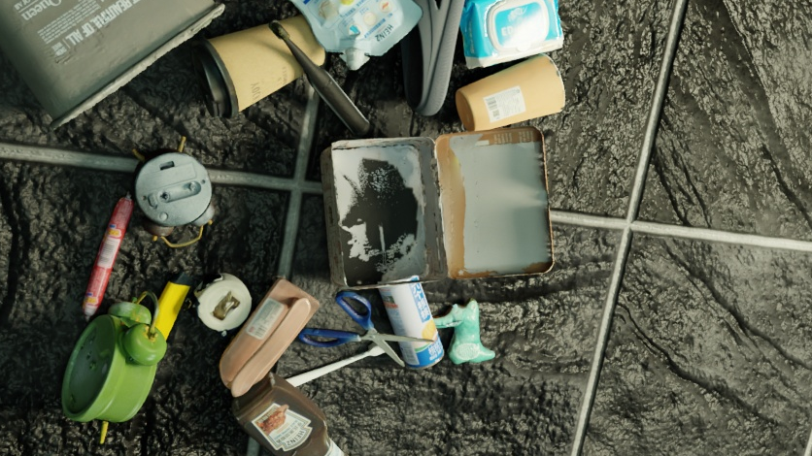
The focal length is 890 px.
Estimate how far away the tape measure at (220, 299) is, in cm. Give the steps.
Opposite edges: (200, 320), (247, 288)
Real size across the line of sight ≈ 6.7 cm
Size in the image = √((247 - 200)² + (320 - 288)²) = 57 px
Distance = focal length · real size / size in the image = 890 · 6.7 / 57 = 104.6 cm
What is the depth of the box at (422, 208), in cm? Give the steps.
Opposite edges: (325, 217), (548, 198)
Real size across the line of sight ≈ 26.8 cm
Size in the image = √((548 - 325)² + (217 - 198)²) = 224 px
Distance = focal length · real size / size in the image = 890 · 26.8 / 224 = 106.5 cm
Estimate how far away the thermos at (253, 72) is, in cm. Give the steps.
Opposite edges: (204, 84), (325, 51)
Real size across the line of sight ≈ 13.8 cm
Size in the image = √((325 - 204)² + (84 - 51)²) = 125 px
Distance = focal length · real size / size in the image = 890 · 13.8 / 125 = 98.3 cm
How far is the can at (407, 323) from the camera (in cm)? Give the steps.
Opposite edges: (397, 281), (428, 367)
Real size across the line of sight ≈ 11.7 cm
Size in the image = √((428 - 397)² + (367 - 281)²) = 91 px
Distance = focal length · real size / size in the image = 890 · 11.7 / 91 = 114.4 cm
